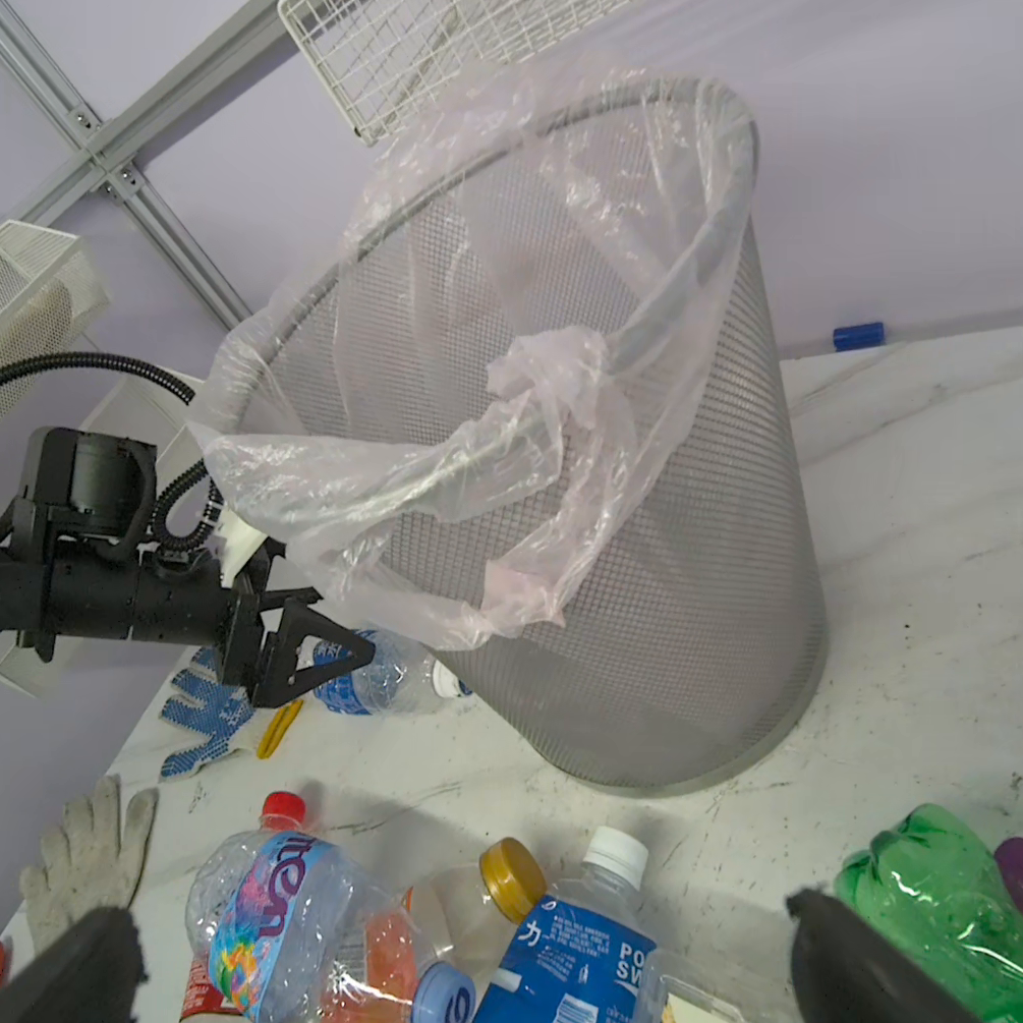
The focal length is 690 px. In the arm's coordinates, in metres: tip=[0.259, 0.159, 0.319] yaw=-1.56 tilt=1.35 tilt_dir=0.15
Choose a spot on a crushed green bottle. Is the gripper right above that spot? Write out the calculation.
Crushed green bottle: at (971, 934)
Spot straight below the gripper: below the picture
Error right in the picture ≈ 0.078 m
Error up in the picture ≈ 0.059 m
Picture right, in the arm's axes = (cos(yaw), sin(yaw)) = (cos(-1.56), sin(-1.56)) = (0.011, -1.000)
Picture up, in the arm's axes = (-sin(yaw), cos(yaw)) = (1.000, 0.011)
Move = error right * picture right + error up * picture up = 0.078 * (0.011, -1.000) + 0.059 * (1.000, 0.011) = (0.060, -0.077) m
Goal = tip + move = (0.259, 0.159) + (0.060, -0.077) = (0.319, 0.082) m
Length of the move = sqrt(0.060^2 + (-0.077)^2) = 0.098 m
Lined up (within 0.02 m)? 0.098 >= 0.02, so no
